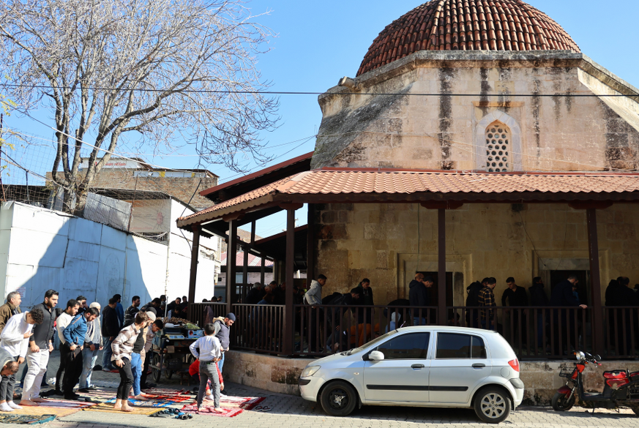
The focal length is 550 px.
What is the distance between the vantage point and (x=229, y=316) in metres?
9.55

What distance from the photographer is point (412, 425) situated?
7.44m

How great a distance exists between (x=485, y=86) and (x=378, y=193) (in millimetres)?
5070

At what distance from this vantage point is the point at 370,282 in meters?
12.3

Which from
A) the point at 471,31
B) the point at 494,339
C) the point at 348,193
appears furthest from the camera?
the point at 471,31

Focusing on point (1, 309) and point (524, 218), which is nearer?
point (1, 309)

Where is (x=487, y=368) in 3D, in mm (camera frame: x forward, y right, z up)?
(7581, 2326, -2142)

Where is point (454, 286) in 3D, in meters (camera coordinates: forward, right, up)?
(12.26, 3.01, -1.62)

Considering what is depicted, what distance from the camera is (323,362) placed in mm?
8128

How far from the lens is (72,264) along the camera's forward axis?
15.0m

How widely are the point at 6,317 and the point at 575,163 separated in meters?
11.2

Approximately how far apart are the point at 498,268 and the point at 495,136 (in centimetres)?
303

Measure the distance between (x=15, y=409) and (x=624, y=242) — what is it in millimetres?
11677

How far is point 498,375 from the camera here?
7559 millimetres

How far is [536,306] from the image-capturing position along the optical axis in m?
9.23

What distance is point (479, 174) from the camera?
1143 centimetres

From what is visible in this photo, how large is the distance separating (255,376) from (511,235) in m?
6.30

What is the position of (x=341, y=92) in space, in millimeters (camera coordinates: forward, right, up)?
(14152, 568, 3102)

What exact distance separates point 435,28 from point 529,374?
8.72 m

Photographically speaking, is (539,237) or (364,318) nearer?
(364,318)

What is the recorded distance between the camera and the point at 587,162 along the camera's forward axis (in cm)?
1210

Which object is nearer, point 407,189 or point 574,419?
point 574,419

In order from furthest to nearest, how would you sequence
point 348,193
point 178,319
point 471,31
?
point 471,31, point 178,319, point 348,193
